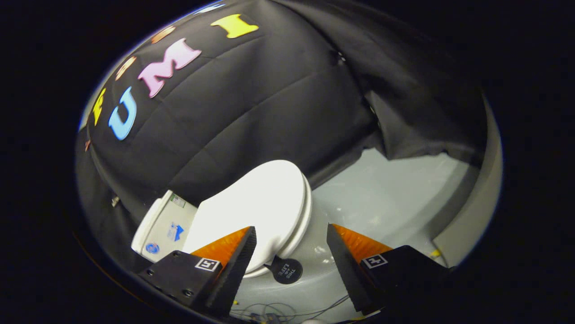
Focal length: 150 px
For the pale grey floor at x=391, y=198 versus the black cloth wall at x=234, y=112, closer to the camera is the pale grey floor.
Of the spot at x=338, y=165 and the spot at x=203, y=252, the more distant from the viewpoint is the spot at x=338, y=165.
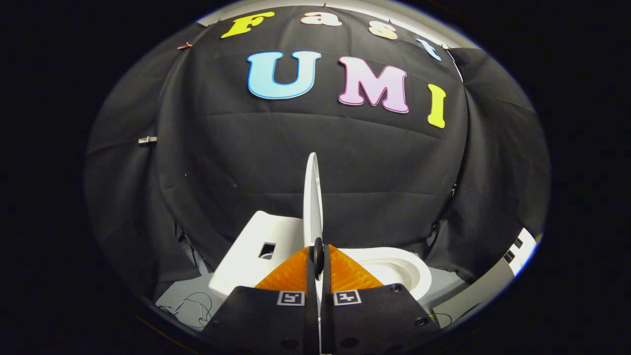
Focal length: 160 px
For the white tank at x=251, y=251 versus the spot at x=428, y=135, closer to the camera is the white tank at x=251, y=251.
